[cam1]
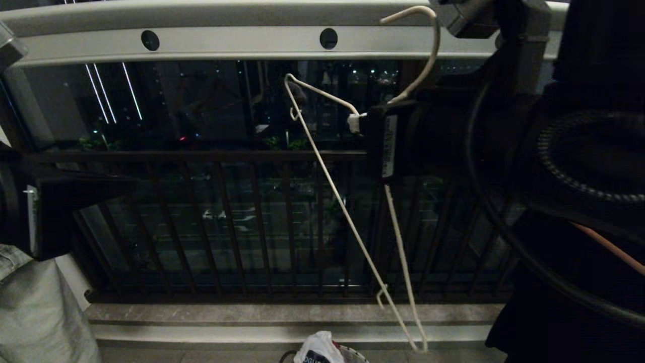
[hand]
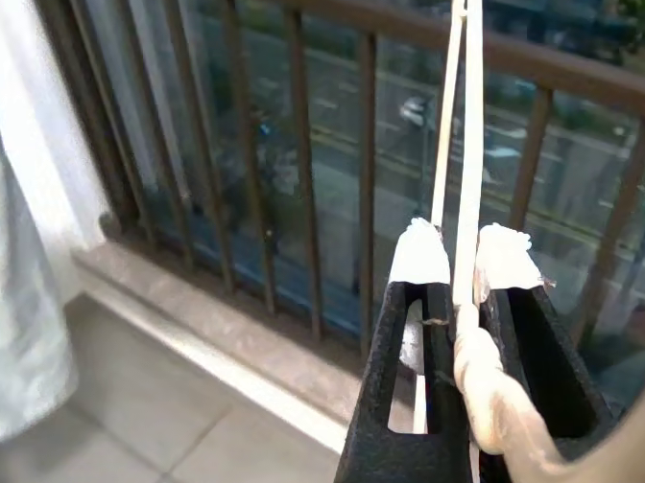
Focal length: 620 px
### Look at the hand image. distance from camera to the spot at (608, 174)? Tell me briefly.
Roughly 708 mm from the viewpoint.

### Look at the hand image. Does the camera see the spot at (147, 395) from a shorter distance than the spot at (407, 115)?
no

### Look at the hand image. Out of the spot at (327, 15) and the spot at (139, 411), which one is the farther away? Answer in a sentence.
My answer is the spot at (139, 411).

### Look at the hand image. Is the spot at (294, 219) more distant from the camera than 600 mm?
yes

